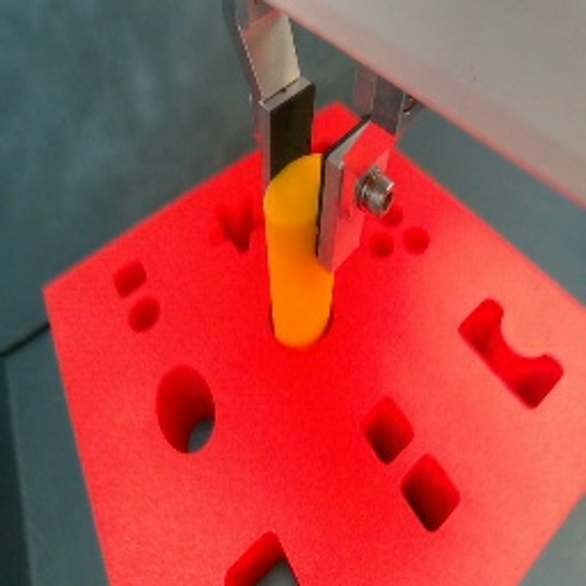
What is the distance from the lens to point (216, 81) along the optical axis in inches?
11.57

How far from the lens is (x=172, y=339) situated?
19.1 cm

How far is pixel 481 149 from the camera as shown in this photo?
1.043ft

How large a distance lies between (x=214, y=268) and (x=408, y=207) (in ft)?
0.400

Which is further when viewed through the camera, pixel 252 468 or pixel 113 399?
pixel 113 399

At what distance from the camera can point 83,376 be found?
0.609ft

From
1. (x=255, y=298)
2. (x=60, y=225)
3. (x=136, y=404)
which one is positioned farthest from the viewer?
(x=60, y=225)

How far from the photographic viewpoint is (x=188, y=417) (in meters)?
0.210

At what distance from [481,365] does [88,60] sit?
0.298 m

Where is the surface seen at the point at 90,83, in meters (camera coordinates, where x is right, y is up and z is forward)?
(-0.145, 0.118, 0.262)

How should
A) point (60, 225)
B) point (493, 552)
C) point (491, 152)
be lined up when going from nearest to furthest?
1. point (493, 552)
2. point (60, 225)
3. point (491, 152)

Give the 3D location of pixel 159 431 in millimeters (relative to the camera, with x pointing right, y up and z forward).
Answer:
(-60, -48, 168)

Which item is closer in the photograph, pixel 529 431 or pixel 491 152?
pixel 529 431

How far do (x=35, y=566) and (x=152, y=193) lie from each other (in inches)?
7.69

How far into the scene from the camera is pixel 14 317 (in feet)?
0.835

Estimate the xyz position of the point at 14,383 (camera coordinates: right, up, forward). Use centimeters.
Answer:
(-18.9, -4.6, 24.7)

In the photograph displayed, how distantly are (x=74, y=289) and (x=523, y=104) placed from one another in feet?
0.755

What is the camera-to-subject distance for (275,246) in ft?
0.467

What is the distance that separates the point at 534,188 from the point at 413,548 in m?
0.258

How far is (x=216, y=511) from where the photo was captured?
14.9 cm

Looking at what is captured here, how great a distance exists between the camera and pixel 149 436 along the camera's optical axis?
0.167 m

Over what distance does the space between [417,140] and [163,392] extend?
0.278m

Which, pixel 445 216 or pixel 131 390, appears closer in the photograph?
pixel 131 390
